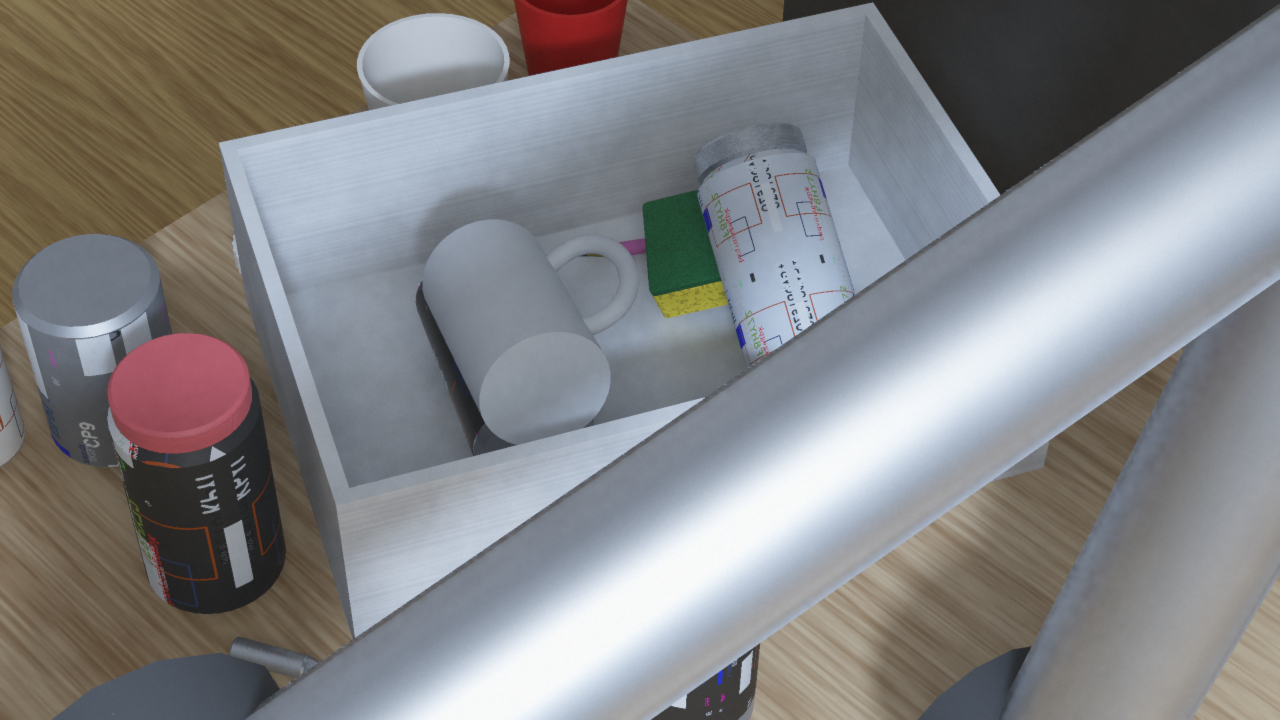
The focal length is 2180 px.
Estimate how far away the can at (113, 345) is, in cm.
109.0
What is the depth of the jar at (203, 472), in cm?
101.6
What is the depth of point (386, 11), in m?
2.637
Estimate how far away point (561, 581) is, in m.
0.588
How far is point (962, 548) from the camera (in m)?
1.138
